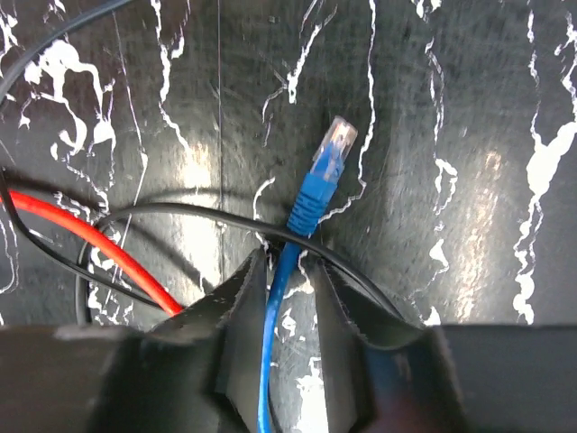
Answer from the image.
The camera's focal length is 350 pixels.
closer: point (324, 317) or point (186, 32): point (324, 317)
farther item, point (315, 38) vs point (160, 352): point (315, 38)
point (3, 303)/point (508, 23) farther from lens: point (3, 303)
